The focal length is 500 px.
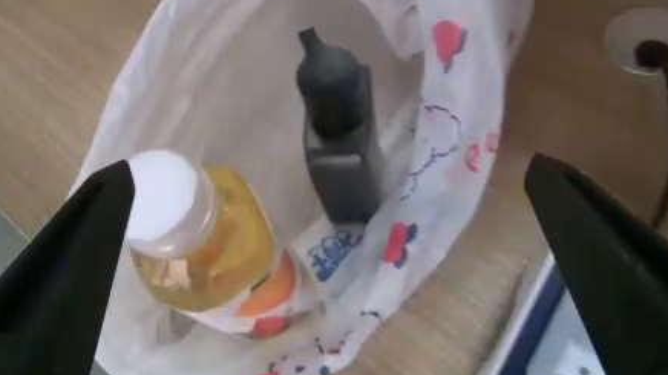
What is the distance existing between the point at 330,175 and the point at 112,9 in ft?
1.04

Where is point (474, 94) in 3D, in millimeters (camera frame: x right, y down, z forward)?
(77, -52, 287)

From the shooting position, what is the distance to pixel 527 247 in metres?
0.32

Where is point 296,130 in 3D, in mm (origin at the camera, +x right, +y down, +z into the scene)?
(-29, -43, 378)

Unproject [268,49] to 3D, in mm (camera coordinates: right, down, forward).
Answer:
(-51, -107, 388)

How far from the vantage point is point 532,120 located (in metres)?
0.36

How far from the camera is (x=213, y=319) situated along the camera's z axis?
0.800 feet

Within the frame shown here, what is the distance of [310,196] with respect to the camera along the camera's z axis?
35.3 centimetres

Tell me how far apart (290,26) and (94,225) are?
323 mm

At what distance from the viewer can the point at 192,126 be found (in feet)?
1.19

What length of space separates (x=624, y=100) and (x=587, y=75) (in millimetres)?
30

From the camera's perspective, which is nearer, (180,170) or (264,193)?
(180,170)

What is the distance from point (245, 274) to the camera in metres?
0.22

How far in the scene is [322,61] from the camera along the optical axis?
254 mm

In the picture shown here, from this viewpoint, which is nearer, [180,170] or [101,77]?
[180,170]

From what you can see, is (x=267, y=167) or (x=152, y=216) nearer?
(x=152, y=216)

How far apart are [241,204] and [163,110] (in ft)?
0.47

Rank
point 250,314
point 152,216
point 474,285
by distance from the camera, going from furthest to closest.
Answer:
point 474,285
point 250,314
point 152,216

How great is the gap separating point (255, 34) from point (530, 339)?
273 millimetres

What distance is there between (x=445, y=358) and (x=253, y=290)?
133 mm

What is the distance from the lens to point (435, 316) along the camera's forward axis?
0.31m

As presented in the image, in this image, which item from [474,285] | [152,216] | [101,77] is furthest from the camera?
[101,77]

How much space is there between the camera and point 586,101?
1.201 ft
